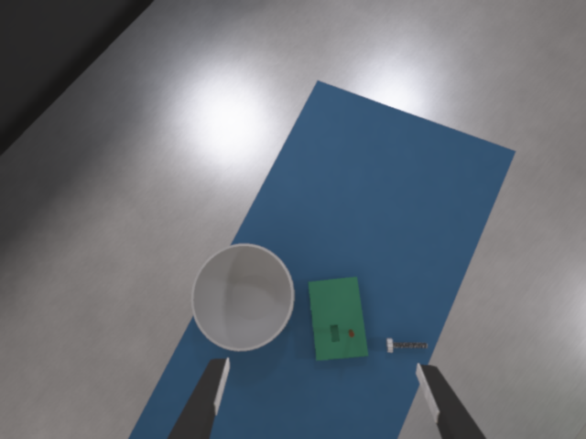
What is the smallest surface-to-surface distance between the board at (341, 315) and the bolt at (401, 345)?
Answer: 0.020 meters
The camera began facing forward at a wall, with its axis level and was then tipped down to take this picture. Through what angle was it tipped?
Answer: 74 degrees
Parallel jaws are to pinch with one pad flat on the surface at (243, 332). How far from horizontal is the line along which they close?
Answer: 39 degrees
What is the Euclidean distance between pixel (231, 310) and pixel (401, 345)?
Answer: 0.187 meters
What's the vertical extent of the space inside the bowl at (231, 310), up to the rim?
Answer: 0.049 meters
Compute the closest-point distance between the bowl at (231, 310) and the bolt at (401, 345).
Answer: 0.103 meters
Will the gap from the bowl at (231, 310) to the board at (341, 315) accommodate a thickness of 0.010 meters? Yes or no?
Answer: yes
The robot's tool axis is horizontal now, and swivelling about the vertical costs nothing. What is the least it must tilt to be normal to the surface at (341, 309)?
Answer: 90 degrees
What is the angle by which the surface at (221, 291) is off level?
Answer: 46 degrees
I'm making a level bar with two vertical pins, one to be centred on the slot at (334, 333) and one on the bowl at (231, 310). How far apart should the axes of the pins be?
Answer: 0.099 meters
